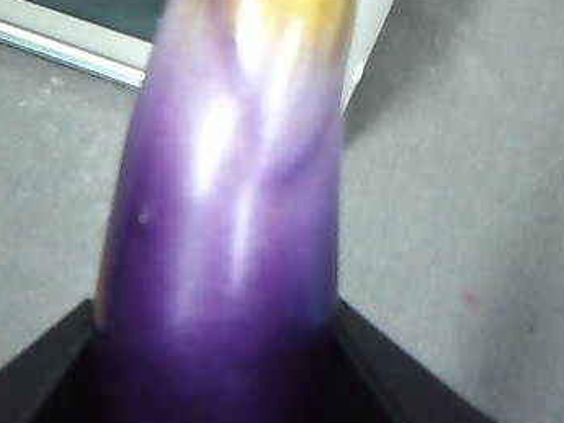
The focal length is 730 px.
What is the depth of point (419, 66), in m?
0.554
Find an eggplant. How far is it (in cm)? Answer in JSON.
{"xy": [234, 263], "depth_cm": 8.9}
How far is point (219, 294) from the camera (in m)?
0.089
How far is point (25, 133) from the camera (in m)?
0.531
